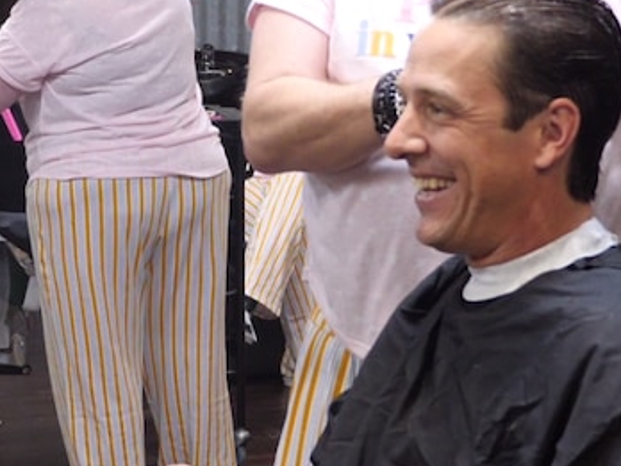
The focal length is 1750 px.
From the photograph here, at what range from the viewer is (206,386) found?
429cm

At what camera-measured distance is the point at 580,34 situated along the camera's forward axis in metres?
1.76

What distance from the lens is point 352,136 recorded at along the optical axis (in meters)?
1.98

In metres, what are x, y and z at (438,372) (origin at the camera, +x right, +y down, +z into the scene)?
(0.14, 0.15, 1.90)

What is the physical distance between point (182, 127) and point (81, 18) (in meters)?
0.35

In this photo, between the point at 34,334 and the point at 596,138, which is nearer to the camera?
the point at 596,138

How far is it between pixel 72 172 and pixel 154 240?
256 millimetres

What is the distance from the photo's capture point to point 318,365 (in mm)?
2359

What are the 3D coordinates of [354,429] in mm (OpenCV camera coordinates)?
(49, 220, 1976)

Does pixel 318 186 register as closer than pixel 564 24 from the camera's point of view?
No

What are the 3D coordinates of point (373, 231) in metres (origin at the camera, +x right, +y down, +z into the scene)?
(0.08, 0.00, 2.11)

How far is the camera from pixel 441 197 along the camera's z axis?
1802 mm

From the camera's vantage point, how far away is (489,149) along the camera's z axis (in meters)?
1.76

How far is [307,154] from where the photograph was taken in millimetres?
2036

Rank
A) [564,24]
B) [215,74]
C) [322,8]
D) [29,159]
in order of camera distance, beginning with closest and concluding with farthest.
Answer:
[564,24], [322,8], [29,159], [215,74]

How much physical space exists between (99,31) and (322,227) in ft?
6.26

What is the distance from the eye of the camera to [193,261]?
4187 millimetres

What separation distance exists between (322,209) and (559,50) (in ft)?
1.66

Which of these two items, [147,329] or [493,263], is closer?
[493,263]

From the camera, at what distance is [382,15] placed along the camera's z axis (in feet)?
6.80

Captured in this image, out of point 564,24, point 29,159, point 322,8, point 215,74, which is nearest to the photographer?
point 564,24

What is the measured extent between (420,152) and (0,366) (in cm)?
284

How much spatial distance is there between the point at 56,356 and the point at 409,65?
2491 mm
